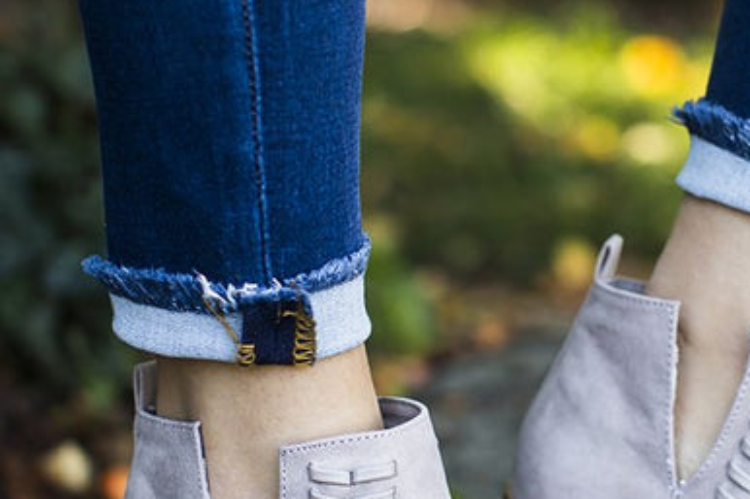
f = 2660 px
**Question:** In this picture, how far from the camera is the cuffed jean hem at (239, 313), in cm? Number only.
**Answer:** 90

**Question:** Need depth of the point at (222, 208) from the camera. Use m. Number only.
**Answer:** 0.89

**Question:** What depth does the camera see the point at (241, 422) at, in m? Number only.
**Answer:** 0.93

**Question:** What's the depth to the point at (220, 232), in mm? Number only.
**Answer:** 894

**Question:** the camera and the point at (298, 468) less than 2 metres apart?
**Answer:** Yes.

